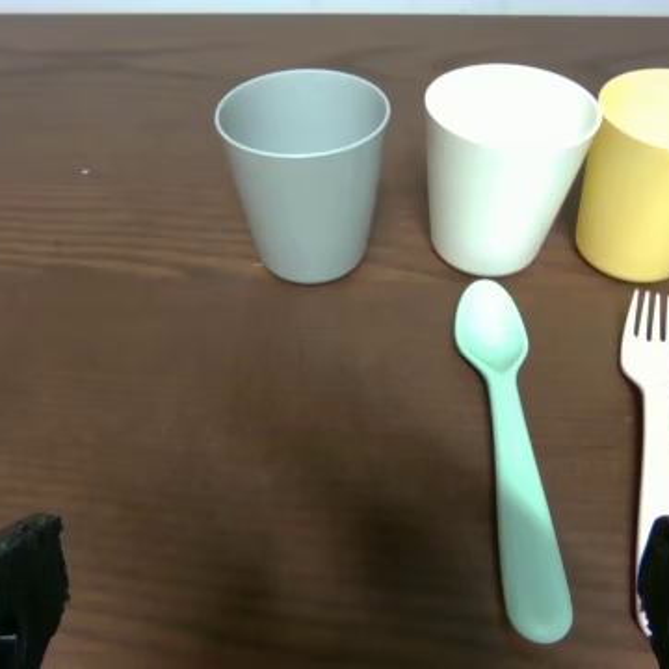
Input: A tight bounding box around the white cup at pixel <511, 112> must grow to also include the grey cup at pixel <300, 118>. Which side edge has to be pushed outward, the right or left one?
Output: left
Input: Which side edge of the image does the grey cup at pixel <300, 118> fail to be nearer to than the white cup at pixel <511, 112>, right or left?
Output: right
